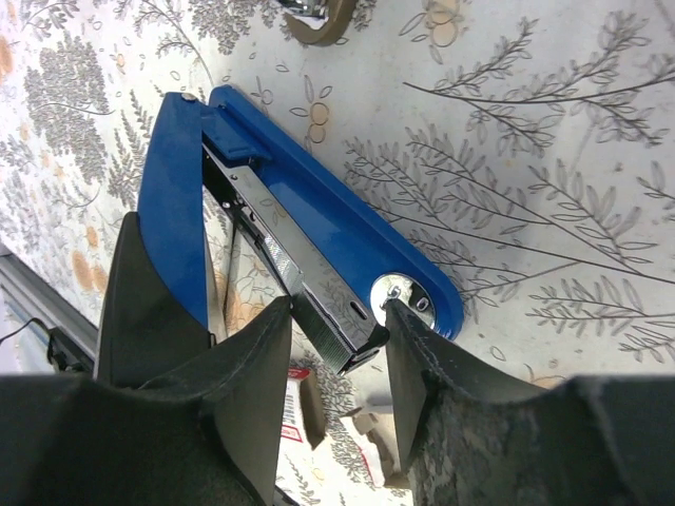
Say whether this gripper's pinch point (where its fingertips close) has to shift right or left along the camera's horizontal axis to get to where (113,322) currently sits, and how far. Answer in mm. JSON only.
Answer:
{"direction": "left", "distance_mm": 59}

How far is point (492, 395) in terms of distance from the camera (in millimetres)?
65

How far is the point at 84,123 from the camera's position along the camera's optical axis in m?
0.304

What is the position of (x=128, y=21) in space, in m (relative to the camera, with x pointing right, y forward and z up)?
(-0.124, 0.237, 0.137)

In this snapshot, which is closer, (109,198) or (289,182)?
(289,182)

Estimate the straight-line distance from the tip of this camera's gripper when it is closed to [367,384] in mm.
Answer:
60

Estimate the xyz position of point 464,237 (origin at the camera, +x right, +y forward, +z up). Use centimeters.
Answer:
(4.3, 14.5, 0.7)

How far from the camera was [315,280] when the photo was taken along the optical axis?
0.134 meters

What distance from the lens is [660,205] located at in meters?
0.109

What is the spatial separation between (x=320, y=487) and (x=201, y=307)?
0.169 meters

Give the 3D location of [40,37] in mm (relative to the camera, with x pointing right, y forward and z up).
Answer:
(-230, 313, 169)

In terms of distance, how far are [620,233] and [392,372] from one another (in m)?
0.077

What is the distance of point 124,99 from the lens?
0.855ft

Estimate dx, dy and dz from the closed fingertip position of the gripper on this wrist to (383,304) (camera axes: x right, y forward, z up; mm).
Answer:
(16, 2, 2)

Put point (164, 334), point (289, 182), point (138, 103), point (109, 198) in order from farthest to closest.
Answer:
point (109, 198), point (138, 103), point (289, 182), point (164, 334)

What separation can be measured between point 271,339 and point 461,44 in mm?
107

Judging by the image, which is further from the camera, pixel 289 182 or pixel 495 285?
pixel 289 182

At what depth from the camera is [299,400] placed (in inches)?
7.98

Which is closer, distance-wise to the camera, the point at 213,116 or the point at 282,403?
the point at 282,403

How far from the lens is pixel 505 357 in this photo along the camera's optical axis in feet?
0.481

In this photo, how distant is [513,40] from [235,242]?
16.1cm

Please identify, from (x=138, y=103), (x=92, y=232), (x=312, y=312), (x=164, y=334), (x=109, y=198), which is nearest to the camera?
(x=164, y=334)

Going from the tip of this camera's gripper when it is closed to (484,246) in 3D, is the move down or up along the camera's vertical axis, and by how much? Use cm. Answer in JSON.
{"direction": "up", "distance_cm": 2.3}

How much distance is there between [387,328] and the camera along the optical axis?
13.5 cm

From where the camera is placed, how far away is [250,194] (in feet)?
0.503

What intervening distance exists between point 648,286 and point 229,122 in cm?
16.5

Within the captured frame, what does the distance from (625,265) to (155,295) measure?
13.4cm
